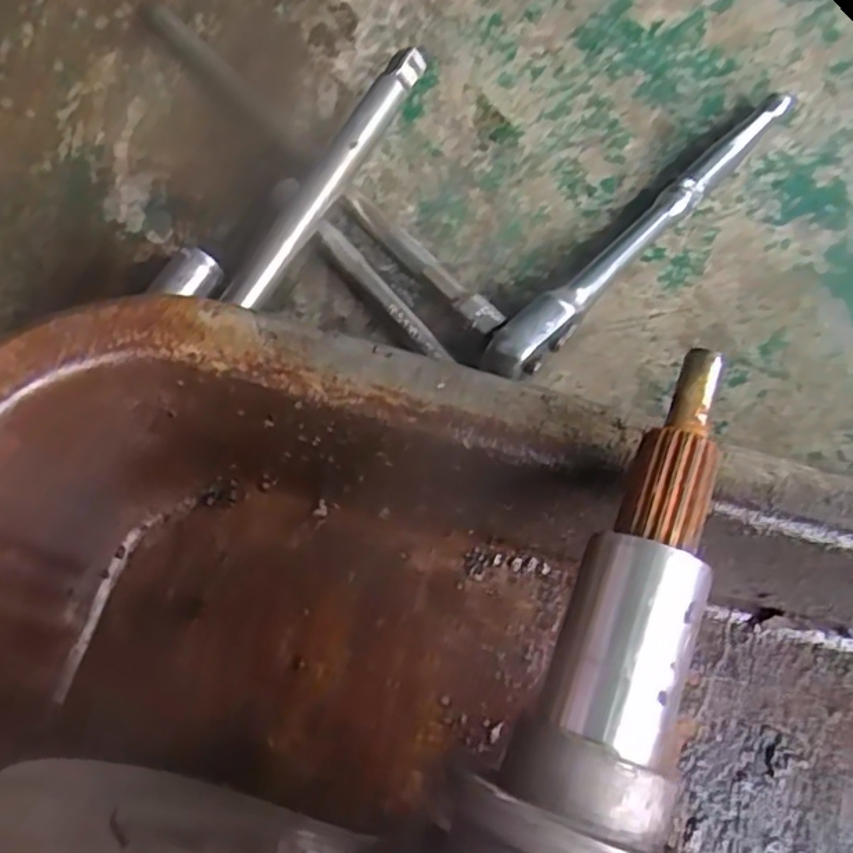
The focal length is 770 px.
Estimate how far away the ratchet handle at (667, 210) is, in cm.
32.8
